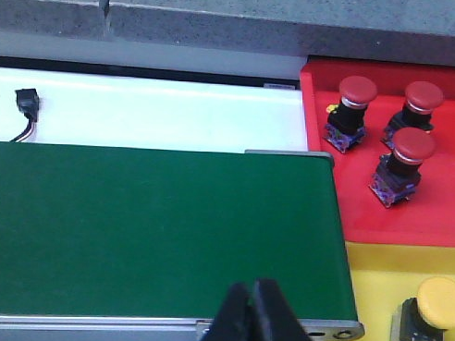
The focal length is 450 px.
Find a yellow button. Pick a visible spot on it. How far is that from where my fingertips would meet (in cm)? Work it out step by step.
Where the fingertips would meet: at (261, 317), depth ≈ 11.7 cm
Yellow button: at (444, 302), depth ≈ 31.0 cm
Forward = object depth - fingertip depth = 31.0 - 11.7 = 19.3 cm
Right of the fingertips ≈ 12.9 cm
Down from the fingertips ≈ 4.3 cm
Straight-line distance = sqrt(forward^2 + right^2 + down^2) = sqrt(19.3^2 + 12.9^2 + 4.3^2) = 23.6 cm
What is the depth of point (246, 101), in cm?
53.9
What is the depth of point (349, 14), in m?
0.494
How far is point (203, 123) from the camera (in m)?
0.509
